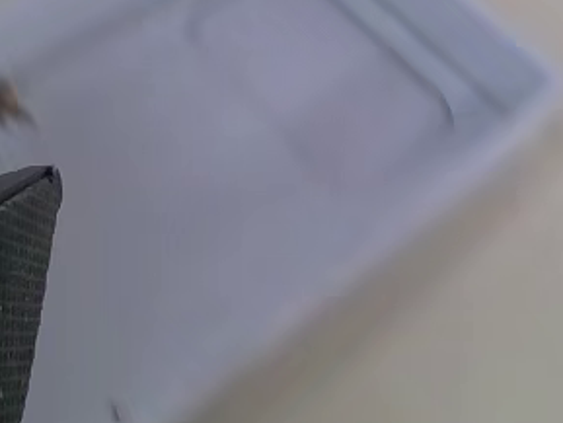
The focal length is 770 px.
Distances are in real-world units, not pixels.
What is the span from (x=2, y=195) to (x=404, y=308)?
4.09 inches

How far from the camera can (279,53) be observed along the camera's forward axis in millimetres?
210

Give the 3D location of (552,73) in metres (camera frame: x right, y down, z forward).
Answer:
(0.070, -0.036, 0.198)

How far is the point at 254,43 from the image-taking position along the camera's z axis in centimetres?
21.0

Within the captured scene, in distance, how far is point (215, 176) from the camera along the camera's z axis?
0.616ft

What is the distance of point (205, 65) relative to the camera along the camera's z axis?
205 millimetres

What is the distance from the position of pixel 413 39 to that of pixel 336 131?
0.040 meters

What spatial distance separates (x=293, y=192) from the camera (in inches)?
7.38

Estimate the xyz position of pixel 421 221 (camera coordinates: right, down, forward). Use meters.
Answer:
(0.031, 0.002, 0.174)

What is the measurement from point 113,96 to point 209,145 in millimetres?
29

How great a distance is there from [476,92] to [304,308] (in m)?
0.086

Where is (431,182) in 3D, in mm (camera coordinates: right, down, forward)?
(37, -8, 193)

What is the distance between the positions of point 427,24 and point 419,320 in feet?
0.306

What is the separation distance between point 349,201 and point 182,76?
56 mm

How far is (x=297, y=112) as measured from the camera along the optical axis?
201 mm

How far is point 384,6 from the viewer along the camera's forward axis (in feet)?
0.724

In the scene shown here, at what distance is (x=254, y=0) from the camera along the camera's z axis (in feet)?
0.712

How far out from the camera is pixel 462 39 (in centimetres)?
21.6
